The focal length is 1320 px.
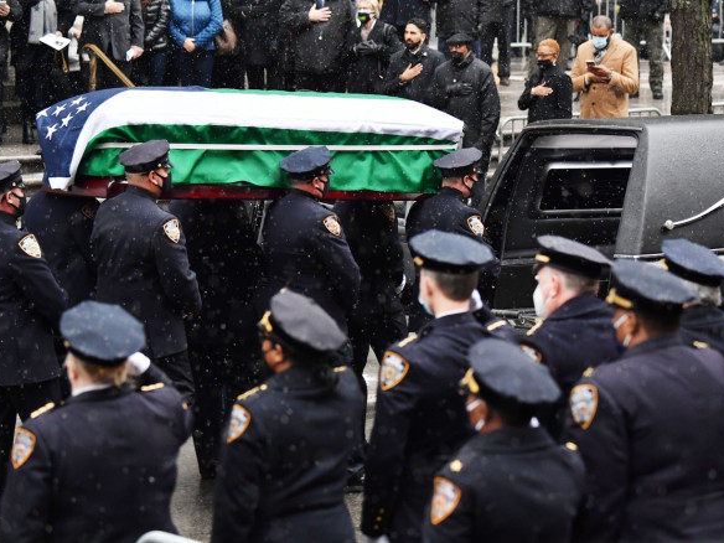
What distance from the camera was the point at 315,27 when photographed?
1184 cm

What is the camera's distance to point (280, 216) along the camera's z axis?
656 cm

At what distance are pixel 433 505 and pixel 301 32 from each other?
348 inches

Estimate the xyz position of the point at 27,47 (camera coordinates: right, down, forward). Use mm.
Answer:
(-2964, -1985, 11752)

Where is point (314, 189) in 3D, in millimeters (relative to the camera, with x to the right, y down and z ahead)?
(-236, -408, 6541)

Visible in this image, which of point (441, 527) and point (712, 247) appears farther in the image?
point (712, 247)

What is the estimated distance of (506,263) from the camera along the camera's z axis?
25.8ft

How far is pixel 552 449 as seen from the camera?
3562 mm

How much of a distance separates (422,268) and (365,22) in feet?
26.3

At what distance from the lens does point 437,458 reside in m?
4.33

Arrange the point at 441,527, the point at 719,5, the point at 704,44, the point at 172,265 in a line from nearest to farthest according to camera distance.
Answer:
1. the point at 441,527
2. the point at 172,265
3. the point at 704,44
4. the point at 719,5

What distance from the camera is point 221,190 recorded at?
6713mm

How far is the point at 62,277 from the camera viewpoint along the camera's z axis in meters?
6.96

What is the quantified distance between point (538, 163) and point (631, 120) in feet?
3.18

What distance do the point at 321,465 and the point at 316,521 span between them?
0.55 ft

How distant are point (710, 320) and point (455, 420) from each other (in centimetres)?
110

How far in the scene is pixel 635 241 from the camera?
20.9ft

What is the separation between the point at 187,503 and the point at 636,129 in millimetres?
2936

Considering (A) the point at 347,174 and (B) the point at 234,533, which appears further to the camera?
(A) the point at 347,174

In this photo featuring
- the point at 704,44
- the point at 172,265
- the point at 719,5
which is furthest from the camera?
the point at 719,5

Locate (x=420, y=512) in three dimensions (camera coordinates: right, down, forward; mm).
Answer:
(194, 795, 4354)

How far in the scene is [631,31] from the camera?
15.9 meters

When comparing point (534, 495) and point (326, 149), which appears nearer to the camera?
point (534, 495)
